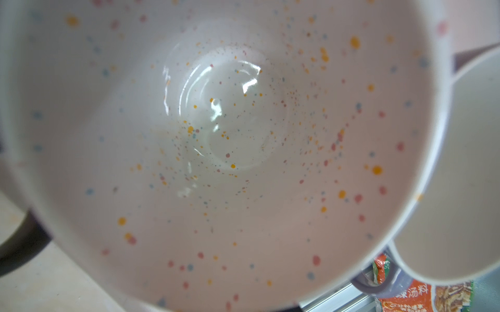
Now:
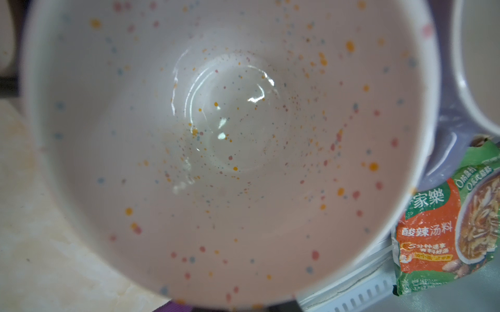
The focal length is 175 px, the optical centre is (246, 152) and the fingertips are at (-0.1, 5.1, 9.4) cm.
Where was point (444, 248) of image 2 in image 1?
[422, 309]
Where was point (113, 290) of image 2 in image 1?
out of view
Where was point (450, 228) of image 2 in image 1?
[426, 290]
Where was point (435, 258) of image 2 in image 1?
out of view
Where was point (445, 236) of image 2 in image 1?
[422, 297]
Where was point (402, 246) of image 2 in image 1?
[384, 304]
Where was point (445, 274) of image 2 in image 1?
out of view
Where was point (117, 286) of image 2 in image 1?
out of view
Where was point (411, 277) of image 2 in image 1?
out of view
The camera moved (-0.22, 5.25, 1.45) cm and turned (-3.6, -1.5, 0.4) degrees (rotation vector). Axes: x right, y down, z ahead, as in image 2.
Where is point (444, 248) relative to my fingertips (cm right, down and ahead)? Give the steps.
Same point in image 1: (422, 309)
Lens distortion: small, but non-square pixels can throw off triangulation
Depth ≈ 17.2 cm
Right of the camera ≈ 19.5 cm
Down from the camera ≈ 8.9 cm
From the fingertips = (right, down, depth) - fingertips = (19.5, 8.9, 17.2) - (-0.1, 5.1, 9.4) = (19.6, 3.8, 7.8) cm
Between the fingers? no
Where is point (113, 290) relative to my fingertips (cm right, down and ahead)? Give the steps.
Same point in image 1: out of view, so can't triangulate
Depth ≈ 16.6 cm
Right of the camera ≈ -12.6 cm
Down from the camera ≈ 12.3 cm
From the fingertips = (right, down, depth) - fingertips = (-12.6, 12.3, 16.6) - (-0.1, 5.1, 9.4) = (-12.5, 7.2, 7.2) cm
Between the fingers? no
